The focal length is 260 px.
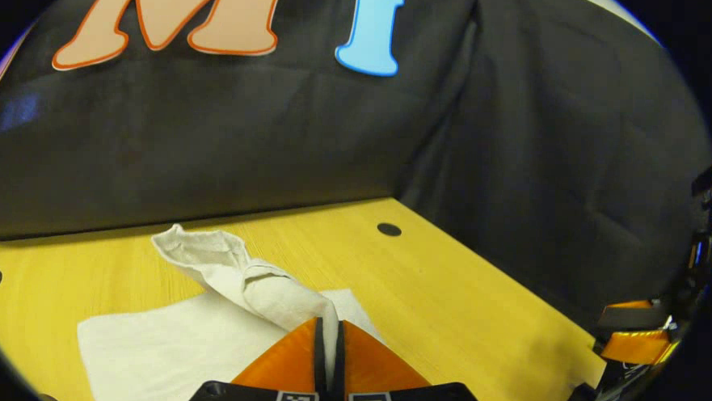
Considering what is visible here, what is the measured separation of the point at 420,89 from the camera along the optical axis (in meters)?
0.567

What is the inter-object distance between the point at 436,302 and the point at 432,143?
0.503 metres

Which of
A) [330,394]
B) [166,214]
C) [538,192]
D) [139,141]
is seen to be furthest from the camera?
[538,192]

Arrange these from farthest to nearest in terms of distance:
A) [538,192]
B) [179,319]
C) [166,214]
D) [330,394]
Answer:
[538,192] > [166,214] > [179,319] > [330,394]

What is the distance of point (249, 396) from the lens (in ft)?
0.177

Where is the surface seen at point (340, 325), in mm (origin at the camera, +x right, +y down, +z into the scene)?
(-7, 78, 127)

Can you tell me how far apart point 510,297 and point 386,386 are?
47.3 cm

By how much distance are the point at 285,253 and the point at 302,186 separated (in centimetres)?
17.1

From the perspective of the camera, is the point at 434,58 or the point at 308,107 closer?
the point at 308,107

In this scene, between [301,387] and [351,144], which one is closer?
[301,387]

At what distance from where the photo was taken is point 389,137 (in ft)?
1.902

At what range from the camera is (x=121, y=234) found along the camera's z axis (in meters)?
0.305

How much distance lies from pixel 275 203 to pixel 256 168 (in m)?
0.101

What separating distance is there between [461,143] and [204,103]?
0.745 meters

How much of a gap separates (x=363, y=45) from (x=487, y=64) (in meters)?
0.573

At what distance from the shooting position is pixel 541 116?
662 millimetres

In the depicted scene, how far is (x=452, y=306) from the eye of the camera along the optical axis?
0.371 m

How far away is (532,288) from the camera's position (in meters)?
0.696

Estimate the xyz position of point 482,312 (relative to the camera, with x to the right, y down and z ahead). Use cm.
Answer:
(22.2, 21.1, 36.5)

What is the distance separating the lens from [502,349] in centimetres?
28.7

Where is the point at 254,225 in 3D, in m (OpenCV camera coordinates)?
(-0.190, 0.053, 0.454)

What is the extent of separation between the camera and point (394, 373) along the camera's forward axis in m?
0.082

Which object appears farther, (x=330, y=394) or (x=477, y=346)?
(x=477, y=346)
